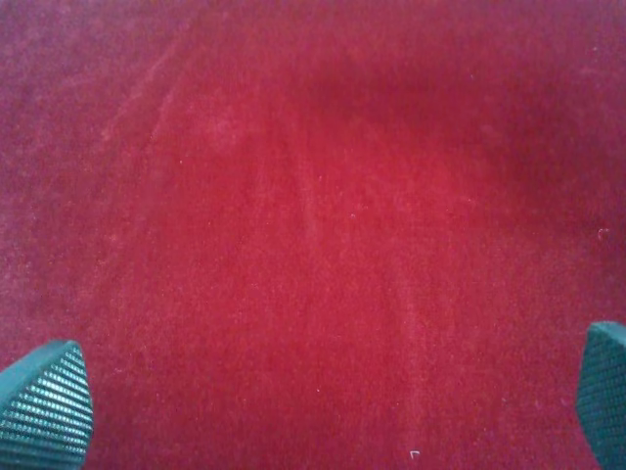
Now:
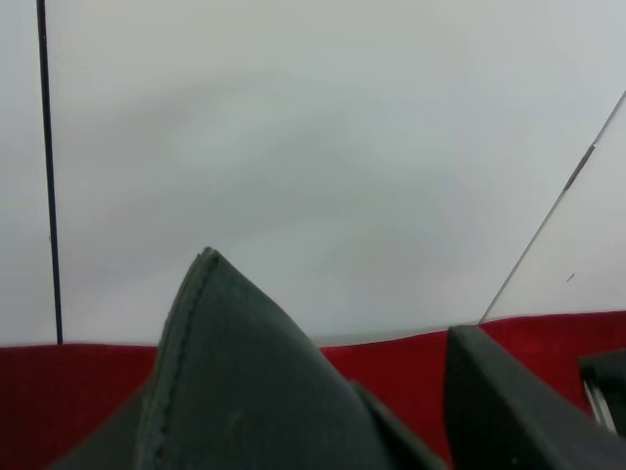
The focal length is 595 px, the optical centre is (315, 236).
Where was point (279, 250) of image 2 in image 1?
out of view
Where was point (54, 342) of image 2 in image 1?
out of view
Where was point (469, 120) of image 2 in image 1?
out of view
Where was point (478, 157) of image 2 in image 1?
out of view
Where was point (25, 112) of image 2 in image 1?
out of view
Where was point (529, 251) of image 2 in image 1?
out of view
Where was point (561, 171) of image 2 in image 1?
out of view
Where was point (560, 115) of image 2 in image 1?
out of view
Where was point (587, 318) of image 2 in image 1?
out of view
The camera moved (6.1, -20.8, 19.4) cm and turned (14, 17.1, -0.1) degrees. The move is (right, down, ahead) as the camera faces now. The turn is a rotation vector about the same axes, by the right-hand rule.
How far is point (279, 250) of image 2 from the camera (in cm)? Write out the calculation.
Match in image 1: out of view, so can't triangulate
Estimated depth ≈ 44.1 cm
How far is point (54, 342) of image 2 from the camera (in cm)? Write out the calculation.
Match in image 1: out of view, so can't triangulate
Estimated depth ≈ 45.6 cm
